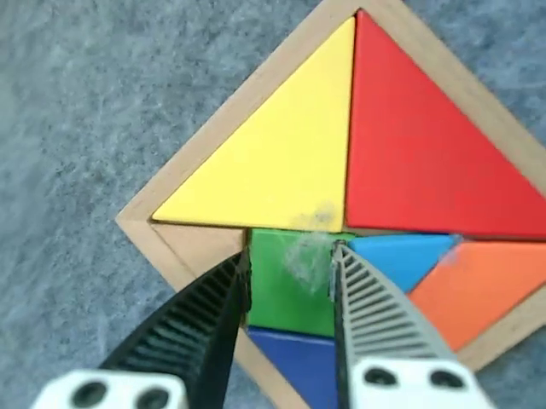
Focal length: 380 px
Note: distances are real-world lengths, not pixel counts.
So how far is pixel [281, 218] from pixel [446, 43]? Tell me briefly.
Around 77 mm.
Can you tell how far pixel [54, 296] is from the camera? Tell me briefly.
160 mm or so.
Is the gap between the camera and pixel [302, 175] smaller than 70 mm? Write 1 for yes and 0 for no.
0
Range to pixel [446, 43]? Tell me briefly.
The depth is 123 mm.
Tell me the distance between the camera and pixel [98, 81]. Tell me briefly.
The camera is 147 mm from pixel [98, 81].
